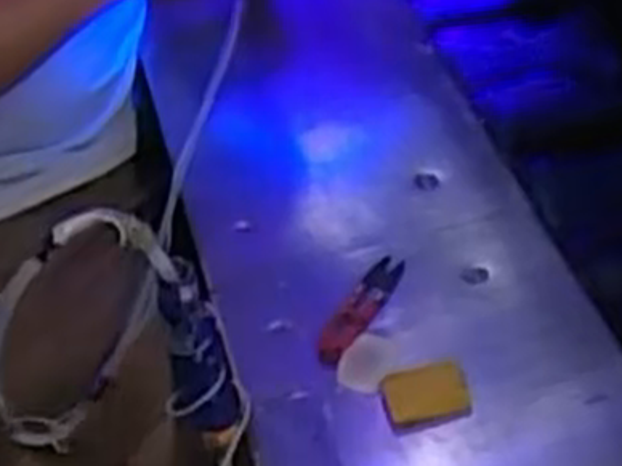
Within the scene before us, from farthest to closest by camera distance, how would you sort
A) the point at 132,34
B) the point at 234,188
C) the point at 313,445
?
the point at 132,34
the point at 234,188
the point at 313,445

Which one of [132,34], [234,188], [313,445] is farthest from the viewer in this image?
[132,34]

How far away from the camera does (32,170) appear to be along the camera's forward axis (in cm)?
105.4

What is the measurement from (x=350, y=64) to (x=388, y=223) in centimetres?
20.7

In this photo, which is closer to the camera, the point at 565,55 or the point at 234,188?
the point at 234,188

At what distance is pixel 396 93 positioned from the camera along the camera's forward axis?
1.065m

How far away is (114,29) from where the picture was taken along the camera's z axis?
1066 millimetres

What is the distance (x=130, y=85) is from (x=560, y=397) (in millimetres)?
502

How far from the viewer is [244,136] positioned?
1.006 m

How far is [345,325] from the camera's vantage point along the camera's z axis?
0.821 m

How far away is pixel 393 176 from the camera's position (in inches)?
38.52

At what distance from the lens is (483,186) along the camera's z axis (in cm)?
92.4

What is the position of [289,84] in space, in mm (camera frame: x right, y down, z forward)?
(-18, -126, 1049)

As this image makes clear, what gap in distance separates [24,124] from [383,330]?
15.48 inches

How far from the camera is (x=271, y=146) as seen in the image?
101.1 cm

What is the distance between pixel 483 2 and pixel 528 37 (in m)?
0.058

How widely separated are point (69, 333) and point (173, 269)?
1.220 feet

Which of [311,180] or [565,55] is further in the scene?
[565,55]

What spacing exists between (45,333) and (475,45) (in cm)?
48.5

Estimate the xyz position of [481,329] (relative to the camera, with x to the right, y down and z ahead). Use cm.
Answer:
(11.3, 6.3, 81.7)

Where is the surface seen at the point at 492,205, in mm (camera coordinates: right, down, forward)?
(134, -20, 909)

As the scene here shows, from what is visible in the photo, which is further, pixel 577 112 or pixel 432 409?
pixel 577 112

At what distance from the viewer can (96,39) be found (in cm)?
106.3
